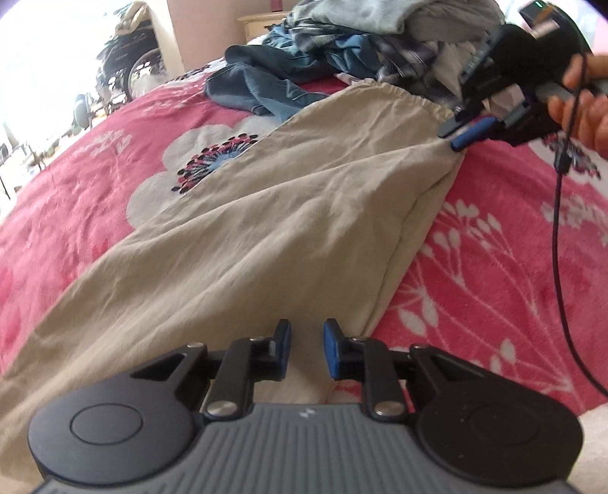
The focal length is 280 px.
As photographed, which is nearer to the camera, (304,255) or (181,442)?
(181,442)

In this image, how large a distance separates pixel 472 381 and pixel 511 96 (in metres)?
0.468

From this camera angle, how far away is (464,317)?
15.8 cm

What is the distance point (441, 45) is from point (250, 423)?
490 mm

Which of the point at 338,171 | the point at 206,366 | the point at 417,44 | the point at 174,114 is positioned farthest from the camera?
the point at 174,114

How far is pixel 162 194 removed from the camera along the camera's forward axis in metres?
0.263

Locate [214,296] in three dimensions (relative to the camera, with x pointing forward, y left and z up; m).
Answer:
(0.149, 0.050, -0.020)

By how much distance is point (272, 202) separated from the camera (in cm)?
19.8

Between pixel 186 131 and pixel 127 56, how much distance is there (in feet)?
5.755

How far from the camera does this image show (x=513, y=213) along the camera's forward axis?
0.203 m

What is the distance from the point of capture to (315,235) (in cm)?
17.3

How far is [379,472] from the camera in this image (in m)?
0.041

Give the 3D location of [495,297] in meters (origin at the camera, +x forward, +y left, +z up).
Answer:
(0.162, -0.130, -0.026)

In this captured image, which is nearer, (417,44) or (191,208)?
(191,208)

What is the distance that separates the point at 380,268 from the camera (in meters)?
0.176

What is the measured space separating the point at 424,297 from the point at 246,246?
118 mm

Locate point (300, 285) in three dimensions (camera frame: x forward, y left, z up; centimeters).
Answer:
(15.9, 0.3, -1.4)

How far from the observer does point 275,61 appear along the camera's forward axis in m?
0.398

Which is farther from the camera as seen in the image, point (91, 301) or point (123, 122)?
point (123, 122)

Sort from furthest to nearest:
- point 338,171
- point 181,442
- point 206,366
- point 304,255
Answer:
point 338,171, point 304,255, point 206,366, point 181,442

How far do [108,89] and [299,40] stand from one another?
5.960 feet

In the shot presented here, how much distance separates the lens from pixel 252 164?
0.818ft

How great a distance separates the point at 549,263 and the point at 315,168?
22.0cm
